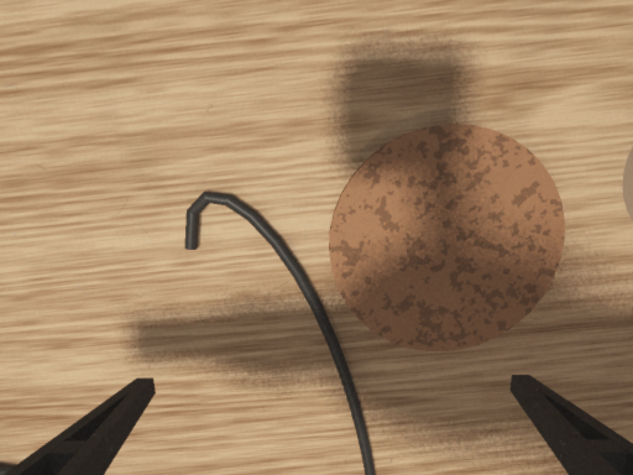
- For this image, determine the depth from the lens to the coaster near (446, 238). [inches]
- Somewhere near 5.3 in.
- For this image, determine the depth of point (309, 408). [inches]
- Somewhere near 6.1 in.
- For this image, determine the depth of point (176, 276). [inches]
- Somewhere near 5.6 in.
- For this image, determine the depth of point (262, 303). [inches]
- Somewhere near 5.7 in.
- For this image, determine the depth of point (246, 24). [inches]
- Somewhere near 4.8 in.
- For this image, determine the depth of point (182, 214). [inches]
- Somewhere near 5.4 in.
